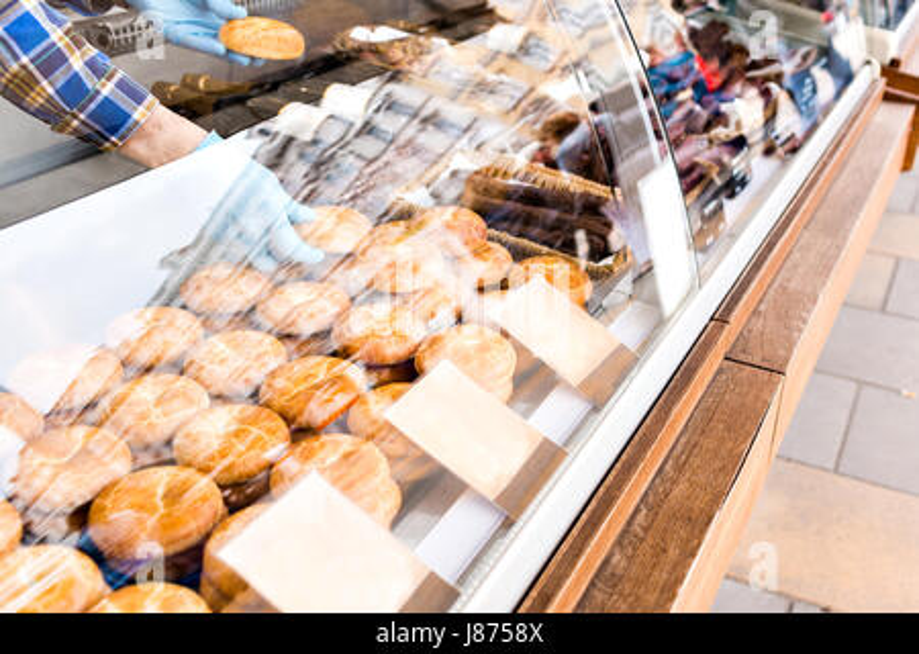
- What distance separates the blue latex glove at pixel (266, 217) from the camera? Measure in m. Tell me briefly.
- Roughly 0.95 metres from the viewpoint.
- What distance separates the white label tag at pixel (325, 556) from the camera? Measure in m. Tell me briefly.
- Roughly 0.69 metres from the viewpoint.
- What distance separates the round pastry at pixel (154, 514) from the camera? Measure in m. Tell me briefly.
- Roughly 0.73 metres from the viewpoint.
